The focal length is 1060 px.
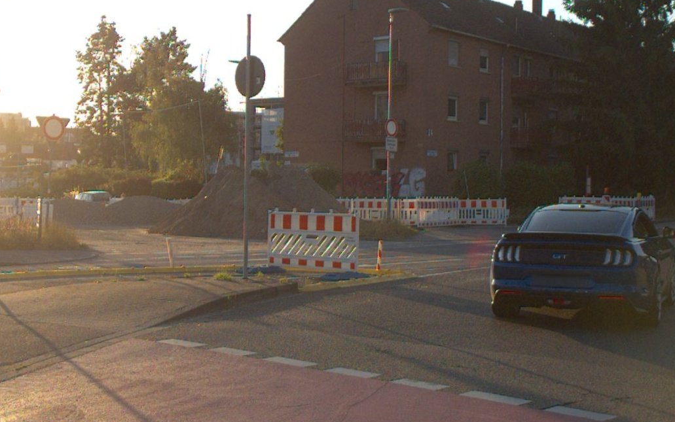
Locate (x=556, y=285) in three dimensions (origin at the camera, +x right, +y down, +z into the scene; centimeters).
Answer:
(234, 76, 1142)

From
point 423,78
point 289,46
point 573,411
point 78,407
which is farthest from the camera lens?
point 289,46

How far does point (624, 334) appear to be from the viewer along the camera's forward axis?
11556mm

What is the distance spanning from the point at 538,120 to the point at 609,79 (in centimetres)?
597

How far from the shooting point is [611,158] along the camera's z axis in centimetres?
5707

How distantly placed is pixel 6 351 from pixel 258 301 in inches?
192

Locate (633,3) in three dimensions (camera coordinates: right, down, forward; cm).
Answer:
(1538, -1029, 5539)

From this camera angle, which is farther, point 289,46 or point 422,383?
point 289,46

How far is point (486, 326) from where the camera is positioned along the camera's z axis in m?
12.1

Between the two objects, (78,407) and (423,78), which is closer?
(78,407)

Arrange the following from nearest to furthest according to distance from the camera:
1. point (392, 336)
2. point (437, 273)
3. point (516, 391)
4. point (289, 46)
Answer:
point (516, 391) → point (392, 336) → point (437, 273) → point (289, 46)

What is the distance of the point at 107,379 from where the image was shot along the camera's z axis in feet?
27.6

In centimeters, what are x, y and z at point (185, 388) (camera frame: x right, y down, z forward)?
(-117, 131, 812)

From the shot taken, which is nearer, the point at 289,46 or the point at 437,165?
the point at 437,165

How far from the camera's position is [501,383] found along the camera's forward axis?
876 centimetres

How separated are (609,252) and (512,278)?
106cm

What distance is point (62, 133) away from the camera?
25.6 meters

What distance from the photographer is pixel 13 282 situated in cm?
1643

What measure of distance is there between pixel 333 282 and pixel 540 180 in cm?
3990

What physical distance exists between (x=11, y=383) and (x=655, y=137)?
50.9m

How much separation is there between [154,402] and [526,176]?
48.6 metres

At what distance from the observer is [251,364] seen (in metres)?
9.25

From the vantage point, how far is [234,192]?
3774cm
